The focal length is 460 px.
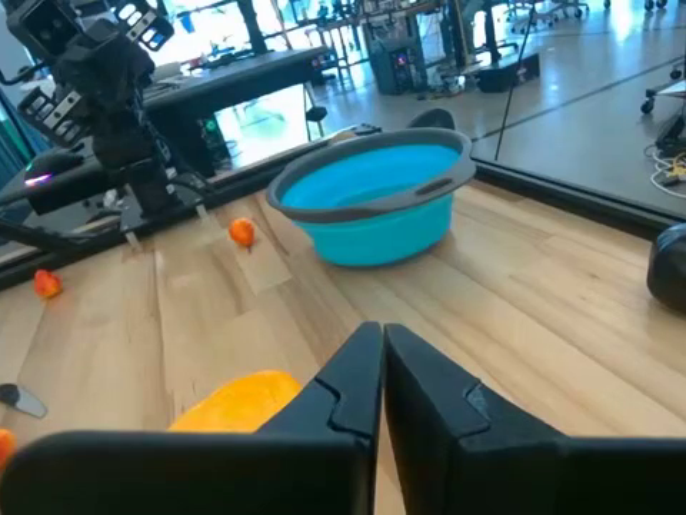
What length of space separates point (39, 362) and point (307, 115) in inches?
41.97

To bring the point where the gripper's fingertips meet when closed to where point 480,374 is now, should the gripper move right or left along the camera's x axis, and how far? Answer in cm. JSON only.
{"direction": "right", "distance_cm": 7.7}

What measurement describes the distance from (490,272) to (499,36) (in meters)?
5.25

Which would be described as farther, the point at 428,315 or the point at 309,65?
the point at 309,65

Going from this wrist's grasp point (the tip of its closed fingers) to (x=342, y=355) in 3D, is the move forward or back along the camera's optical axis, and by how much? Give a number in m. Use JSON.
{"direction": "back", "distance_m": 0.024}

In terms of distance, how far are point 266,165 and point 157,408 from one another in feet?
1.67

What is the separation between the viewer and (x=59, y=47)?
476 mm

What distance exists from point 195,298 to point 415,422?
0.44 metres

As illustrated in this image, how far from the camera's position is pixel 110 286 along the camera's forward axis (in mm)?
565

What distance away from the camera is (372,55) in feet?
16.14

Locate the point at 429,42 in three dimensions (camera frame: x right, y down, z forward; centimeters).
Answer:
(88.6, -219.7, 471.3)

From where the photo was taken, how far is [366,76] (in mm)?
5488

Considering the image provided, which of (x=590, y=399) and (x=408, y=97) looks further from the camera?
(x=408, y=97)

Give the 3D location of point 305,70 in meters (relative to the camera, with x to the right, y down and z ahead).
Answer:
(-0.089, -0.442, 1.097)

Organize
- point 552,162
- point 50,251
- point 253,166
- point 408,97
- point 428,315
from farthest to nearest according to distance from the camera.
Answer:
point 408,97, point 552,162, point 253,166, point 50,251, point 428,315

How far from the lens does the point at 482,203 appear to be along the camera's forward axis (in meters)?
0.50

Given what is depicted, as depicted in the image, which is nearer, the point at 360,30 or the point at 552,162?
the point at 552,162

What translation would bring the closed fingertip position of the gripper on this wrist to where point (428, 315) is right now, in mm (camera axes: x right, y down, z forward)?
(55, 26, 249)

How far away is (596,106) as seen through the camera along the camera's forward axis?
3258 millimetres

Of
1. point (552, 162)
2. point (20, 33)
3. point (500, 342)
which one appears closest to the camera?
point (500, 342)

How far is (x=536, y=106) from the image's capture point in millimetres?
3626

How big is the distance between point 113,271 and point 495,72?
169.11 inches

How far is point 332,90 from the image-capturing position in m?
5.40

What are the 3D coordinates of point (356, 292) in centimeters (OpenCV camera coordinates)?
(1.2, 3.1, 41.2)

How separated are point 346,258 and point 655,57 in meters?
4.63

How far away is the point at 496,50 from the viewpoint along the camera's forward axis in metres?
4.39

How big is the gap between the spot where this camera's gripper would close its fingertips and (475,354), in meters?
0.22
